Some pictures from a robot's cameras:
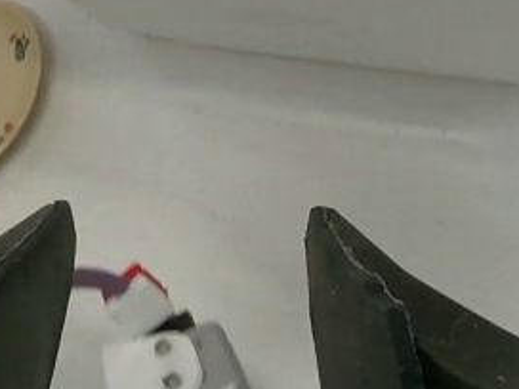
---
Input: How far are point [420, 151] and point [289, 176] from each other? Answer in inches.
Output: 2.9
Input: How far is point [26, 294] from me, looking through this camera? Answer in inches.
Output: 4.4
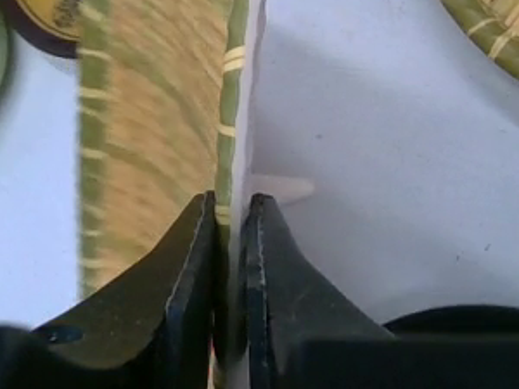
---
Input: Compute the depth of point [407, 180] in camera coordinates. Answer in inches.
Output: 9.0
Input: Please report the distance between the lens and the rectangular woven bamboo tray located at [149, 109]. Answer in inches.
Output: 8.5
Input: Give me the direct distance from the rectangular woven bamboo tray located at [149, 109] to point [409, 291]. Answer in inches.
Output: 4.1
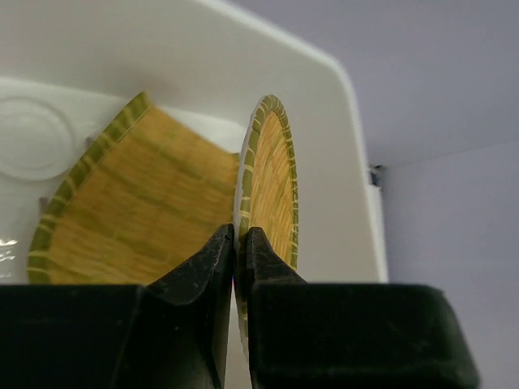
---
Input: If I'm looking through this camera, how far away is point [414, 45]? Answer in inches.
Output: 15.2
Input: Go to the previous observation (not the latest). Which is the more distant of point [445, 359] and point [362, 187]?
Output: point [362, 187]
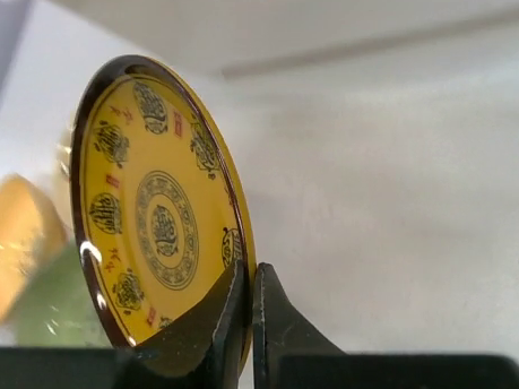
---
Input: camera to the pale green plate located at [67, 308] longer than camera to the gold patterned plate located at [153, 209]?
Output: Yes.
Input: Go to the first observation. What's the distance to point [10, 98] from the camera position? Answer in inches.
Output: 19.7
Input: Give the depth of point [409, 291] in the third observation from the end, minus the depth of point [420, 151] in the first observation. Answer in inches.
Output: -6.7
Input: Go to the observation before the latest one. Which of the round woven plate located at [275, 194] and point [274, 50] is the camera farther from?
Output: point [274, 50]
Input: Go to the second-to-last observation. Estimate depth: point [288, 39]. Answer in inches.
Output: 10.9
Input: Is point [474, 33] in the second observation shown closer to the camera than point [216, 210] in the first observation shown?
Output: Yes.
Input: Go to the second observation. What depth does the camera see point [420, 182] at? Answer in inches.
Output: 8.9
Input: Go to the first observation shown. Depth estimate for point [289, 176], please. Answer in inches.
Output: 16.5
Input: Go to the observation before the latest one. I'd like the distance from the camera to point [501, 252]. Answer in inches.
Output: 24.3
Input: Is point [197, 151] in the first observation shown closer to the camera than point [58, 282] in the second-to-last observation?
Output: No.
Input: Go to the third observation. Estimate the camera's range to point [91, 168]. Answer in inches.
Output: 10.2
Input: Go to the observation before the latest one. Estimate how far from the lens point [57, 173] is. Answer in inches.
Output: 10.4
